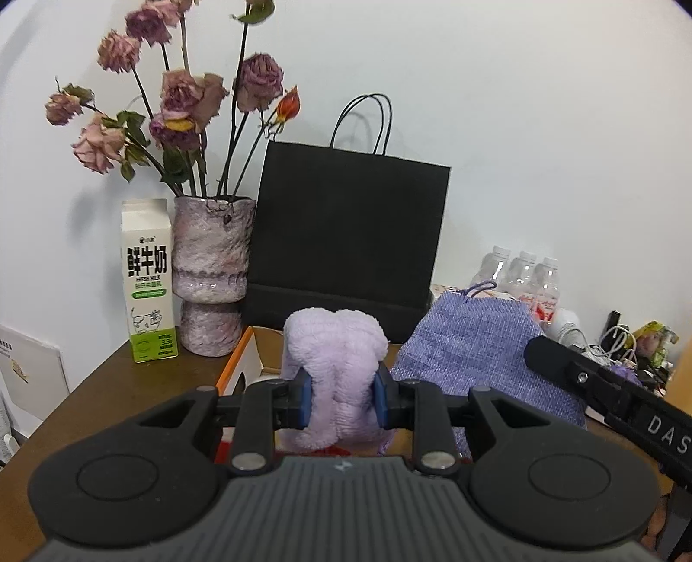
Question: Give me the range from the camera to the fluffy lilac towel near x=335, y=372. (Unit: mm)
Answer: 126 millimeters.

Question: Tell me if the flat woven purple pouch near x=480, y=350 is beyond 400 millimeters from the camera. (Y/N)
Answer: N.

Question: In terms of distance from the camera, does the orange-edged box near x=236, y=368 exceed the matte black paper bag near x=350, y=234? (Y/N)
Answer: N.

Question: is the camera less than 600 millimeters away from the milk carton near x=147, y=281
(Y/N)
Answer: Y.

Question: Depth-wise, the spot at x=105, y=192 or the brown table near x=108, y=381: which comes first?
Answer: The brown table near x=108, y=381 is closest.

Question: Which of these two is further from the camera: the spot at x=160, y=73, the spot at x=615, y=221?
Answer: The spot at x=615, y=221, it's more distant.

Question: Range to the spot at x=462, y=250, in mm?
Answer: Looks like 550 millimeters.

Question: Which is nearer to the camera, would you say: the spot at x=523, y=265 or the spot at x=127, y=403?
Answer: The spot at x=127, y=403, by the look of it.

